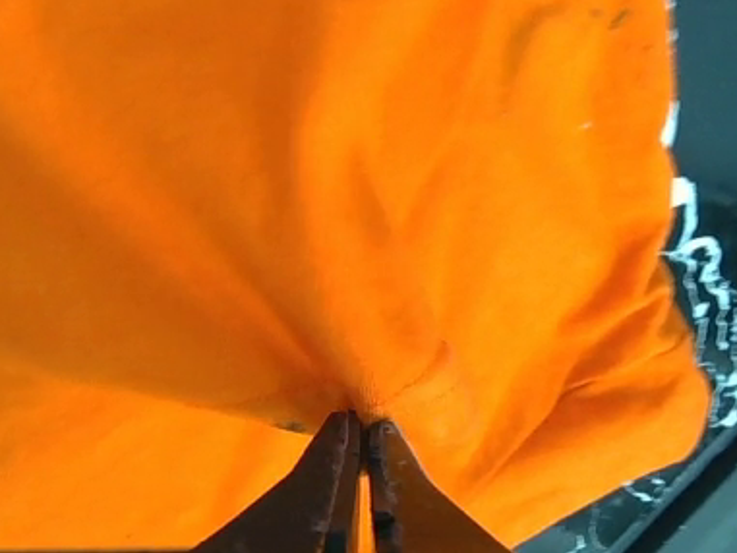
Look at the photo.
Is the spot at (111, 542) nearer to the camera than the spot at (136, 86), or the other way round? the spot at (136, 86)
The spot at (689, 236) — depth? ~0.298 metres
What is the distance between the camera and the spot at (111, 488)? ~0.191 metres
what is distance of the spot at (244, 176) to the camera ~0.161 metres
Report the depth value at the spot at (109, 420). ~0.183 metres
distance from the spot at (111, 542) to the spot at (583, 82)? ~0.180 metres
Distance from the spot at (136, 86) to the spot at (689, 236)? ~0.228 metres
